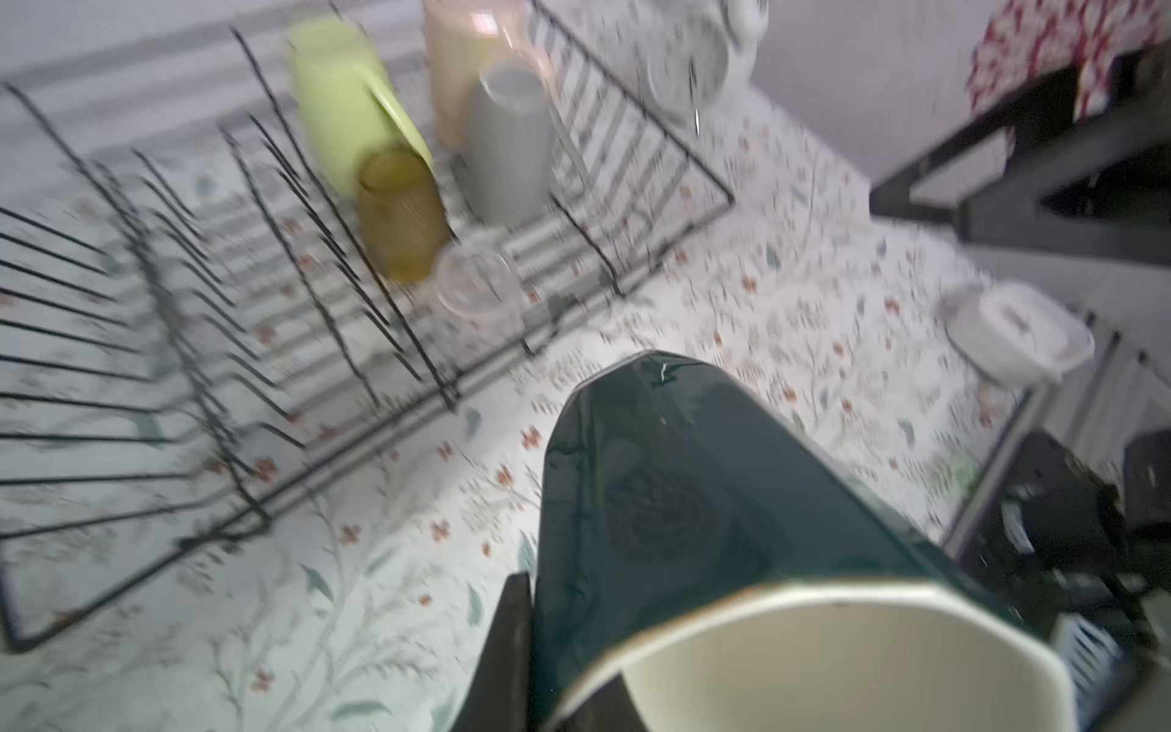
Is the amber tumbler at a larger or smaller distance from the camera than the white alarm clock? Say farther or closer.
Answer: Closer
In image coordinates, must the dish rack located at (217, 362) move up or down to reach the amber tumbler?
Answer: Up
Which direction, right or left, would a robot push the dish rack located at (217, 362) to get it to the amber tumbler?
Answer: Right
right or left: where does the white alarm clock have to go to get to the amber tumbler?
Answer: Left
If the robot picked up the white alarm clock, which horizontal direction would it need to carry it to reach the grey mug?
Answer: Left
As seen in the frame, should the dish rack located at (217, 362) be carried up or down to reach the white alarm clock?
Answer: Up
